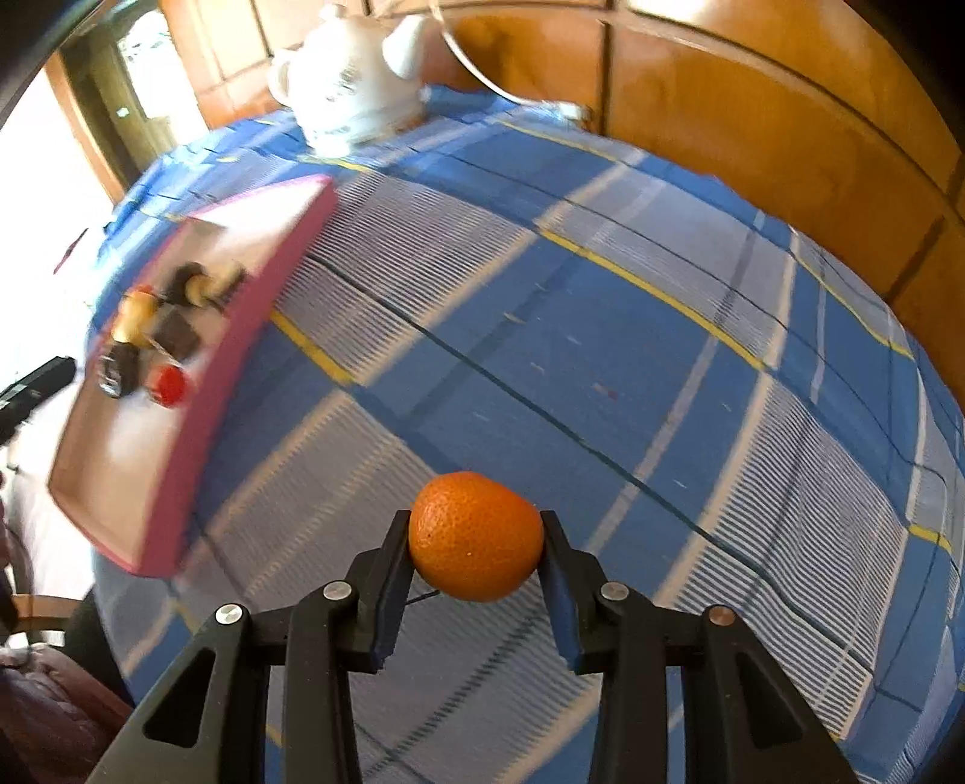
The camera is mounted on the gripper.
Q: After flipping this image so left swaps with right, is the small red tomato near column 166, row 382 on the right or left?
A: right
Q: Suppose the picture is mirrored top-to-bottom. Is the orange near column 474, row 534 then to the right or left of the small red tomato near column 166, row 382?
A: right
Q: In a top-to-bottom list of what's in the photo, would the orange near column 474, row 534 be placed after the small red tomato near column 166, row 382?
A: yes
